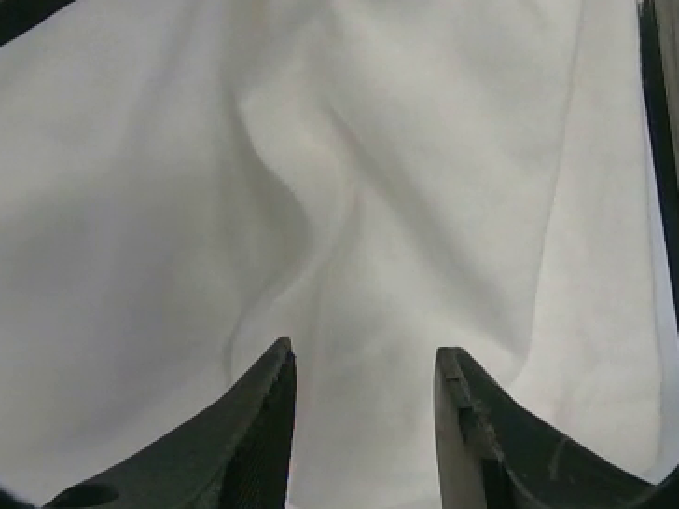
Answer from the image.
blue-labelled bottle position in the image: Blue-labelled bottle not found
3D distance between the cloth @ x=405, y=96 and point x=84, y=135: 6.3 centimeters
